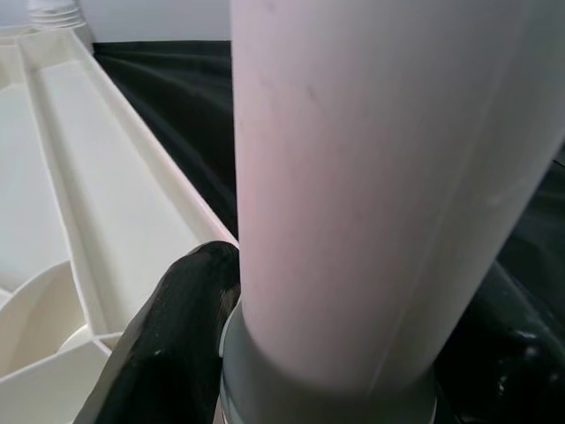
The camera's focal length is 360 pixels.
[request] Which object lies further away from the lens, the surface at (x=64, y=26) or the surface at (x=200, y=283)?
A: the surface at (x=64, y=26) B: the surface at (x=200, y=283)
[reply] A
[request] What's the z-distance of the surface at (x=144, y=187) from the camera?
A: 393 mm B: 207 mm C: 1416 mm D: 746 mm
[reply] B
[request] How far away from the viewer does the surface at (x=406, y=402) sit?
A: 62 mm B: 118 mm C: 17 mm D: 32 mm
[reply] A
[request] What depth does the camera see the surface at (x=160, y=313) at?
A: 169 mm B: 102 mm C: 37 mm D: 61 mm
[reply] D
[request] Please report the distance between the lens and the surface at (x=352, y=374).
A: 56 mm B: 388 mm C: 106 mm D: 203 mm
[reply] A
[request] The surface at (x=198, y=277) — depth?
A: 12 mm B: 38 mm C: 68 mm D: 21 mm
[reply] C
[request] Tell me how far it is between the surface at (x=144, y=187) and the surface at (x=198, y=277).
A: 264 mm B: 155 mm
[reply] B
